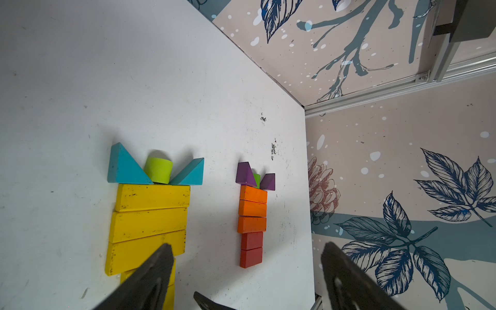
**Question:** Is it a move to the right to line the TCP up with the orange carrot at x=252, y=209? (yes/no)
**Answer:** yes

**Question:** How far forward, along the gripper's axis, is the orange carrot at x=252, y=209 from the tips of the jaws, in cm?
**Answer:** 22.6 cm

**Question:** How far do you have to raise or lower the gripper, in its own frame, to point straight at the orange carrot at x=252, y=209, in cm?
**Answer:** 19.2 cm down

